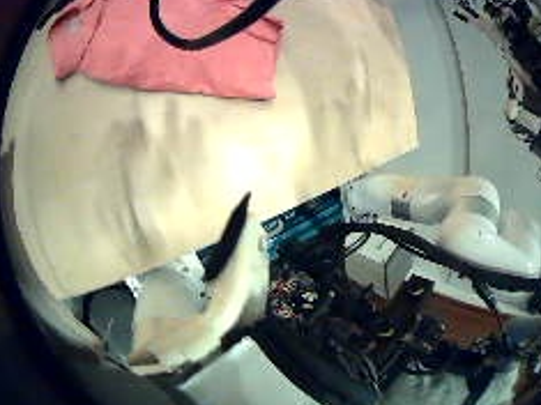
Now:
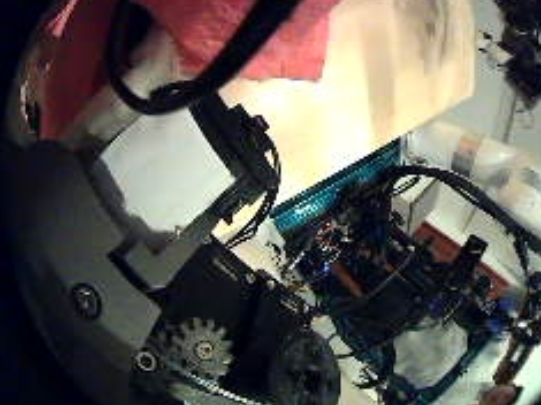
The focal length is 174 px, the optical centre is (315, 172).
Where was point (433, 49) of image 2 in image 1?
[358, 109]
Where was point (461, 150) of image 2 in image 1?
[396, 196]
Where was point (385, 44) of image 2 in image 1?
[299, 111]
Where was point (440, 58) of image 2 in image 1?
[368, 117]
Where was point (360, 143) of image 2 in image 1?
[281, 198]
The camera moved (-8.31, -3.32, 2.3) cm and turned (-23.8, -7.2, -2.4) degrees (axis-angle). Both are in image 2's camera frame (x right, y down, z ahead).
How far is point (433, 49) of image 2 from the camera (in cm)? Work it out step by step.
Same point in image 1: (358, 109)
Lens distortion: too large to triangulate
Estimated depth ≈ 24.8 cm
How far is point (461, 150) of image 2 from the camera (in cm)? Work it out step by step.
Same point in image 1: (396, 196)
Lens distortion: too large to triangulate
Estimated depth ≈ 27.7 cm
